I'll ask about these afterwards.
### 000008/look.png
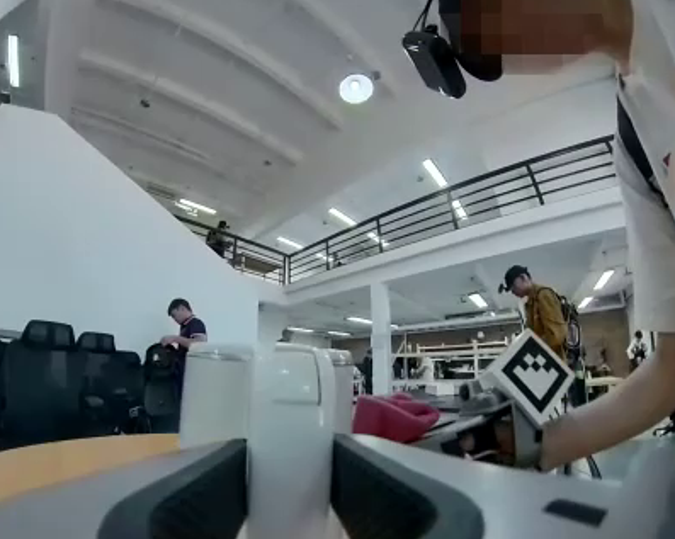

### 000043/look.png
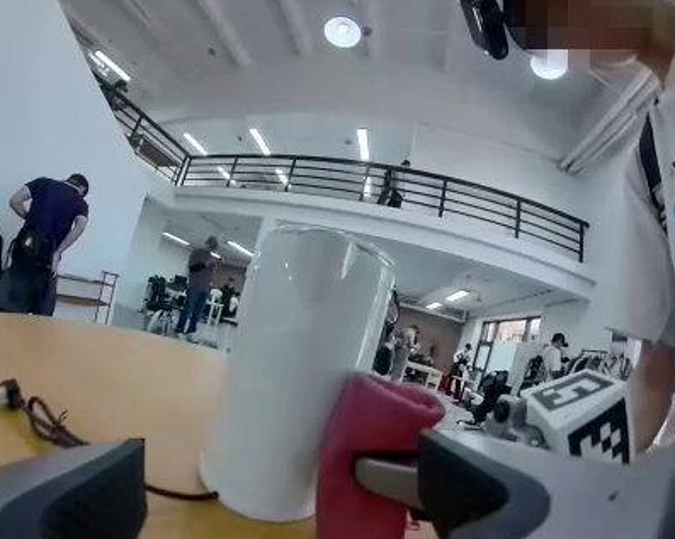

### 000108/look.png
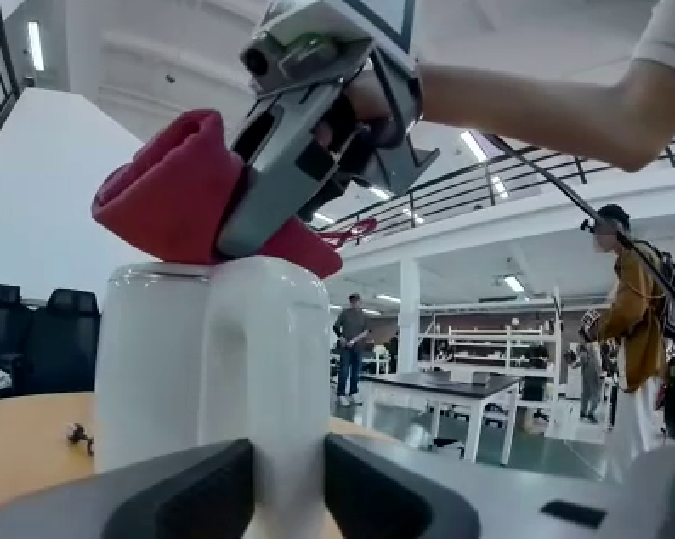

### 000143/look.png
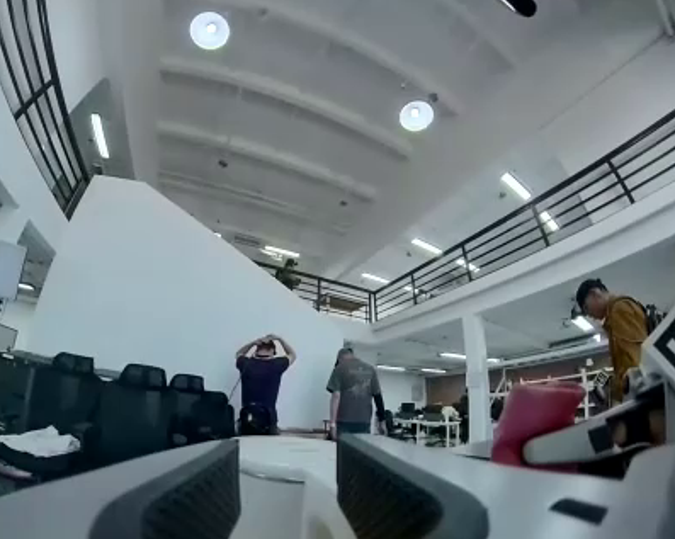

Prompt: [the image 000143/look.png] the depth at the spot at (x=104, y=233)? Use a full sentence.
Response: The estimated depth of the spot at (x=104, y=233) from the camera is 2.37 m.

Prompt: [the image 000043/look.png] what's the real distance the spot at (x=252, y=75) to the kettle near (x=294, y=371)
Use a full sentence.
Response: distance from the spot at (x=252, y=75) to the kettle near (x=294, y=371) is roughly 7.05 m

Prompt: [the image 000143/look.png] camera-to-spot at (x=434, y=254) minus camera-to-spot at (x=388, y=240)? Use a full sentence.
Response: The difference in camera distance, the spot at (x=434, y=254) minus the spot at (x=388, y=240), is 1.24 m.

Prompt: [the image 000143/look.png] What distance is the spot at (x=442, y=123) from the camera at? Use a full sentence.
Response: The estimated depth of the spot at (x=442, y=123) from the camera is 5.28 m.

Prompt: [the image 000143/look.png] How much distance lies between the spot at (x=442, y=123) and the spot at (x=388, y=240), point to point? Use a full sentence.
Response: A straight line from the spot at (x=442, y=123) to the spot at (x=388, y=240) would be 2.99 m long.

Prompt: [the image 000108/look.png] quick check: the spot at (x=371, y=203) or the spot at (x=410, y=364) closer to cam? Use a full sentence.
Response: Between the spot at (x=371, y=203) and the spot at (x=410, y=364), the one that comes first in depth is the spot at (x=410, y=364).

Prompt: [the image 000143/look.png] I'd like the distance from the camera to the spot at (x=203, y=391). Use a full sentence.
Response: The spot at (x=203, y=391) lies at roughly 1.97 m from the camera.

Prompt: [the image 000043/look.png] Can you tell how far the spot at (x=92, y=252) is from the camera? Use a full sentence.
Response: From the look of it, the spot at (x=92, y=252) is 1.98 m from the camera.

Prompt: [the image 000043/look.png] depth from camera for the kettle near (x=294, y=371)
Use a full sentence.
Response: The camera is separated from the kettle near (x=294, y=371) by 0.17 m.

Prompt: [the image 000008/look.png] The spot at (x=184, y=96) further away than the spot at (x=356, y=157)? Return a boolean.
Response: False

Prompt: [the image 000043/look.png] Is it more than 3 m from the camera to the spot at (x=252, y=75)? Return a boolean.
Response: True

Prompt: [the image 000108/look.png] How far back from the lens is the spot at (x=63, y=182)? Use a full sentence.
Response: The spot at (x=63, y=182) lies at roughly 1.74 m from the camera.

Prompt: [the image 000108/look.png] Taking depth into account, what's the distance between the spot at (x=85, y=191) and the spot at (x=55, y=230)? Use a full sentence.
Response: The distance from the spot at (x=85, y=191) to the spot at (x=55, y=230) is 0.53 m.

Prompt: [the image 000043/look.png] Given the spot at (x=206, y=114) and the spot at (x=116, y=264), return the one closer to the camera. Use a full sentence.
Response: Of the spot at (x=116, y=264) and the spot at (x=206, y=114), the one nearer the lens is the spot at (x=116, y=264).

